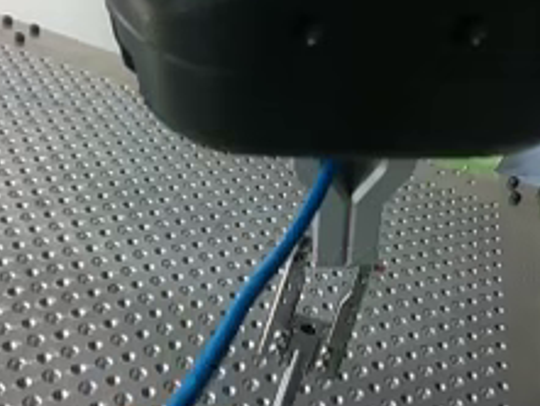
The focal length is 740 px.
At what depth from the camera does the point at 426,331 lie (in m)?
0.501

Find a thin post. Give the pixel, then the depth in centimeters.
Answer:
(304, 341), 28.7 centimeters

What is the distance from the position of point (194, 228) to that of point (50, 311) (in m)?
0.132

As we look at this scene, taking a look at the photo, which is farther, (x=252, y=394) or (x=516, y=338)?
(x=516, y=338)

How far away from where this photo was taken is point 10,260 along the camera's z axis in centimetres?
46.7

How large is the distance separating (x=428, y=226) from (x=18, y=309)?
33.4 centimetres

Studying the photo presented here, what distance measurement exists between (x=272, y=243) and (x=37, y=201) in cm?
16.8

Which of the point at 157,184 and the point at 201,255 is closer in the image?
the point at 201,255

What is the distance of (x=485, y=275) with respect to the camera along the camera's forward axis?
22.54 inches

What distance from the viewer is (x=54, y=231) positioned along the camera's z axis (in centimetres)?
50.1

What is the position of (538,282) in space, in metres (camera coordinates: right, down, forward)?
(0.212, 0.063, 0.580)

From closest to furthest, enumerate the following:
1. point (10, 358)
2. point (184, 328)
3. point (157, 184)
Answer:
point (10, 358) → point (184, 328) → point (157, 184)

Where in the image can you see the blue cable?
(243,309)

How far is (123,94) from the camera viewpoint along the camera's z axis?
2.269 ft

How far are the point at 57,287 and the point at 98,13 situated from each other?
0.895 meters

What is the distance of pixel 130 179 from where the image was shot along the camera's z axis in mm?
574

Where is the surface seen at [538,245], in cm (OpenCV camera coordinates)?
(23.0, 3.7, 62.8)

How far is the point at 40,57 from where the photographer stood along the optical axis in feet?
2.351

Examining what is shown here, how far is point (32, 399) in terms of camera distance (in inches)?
15.12
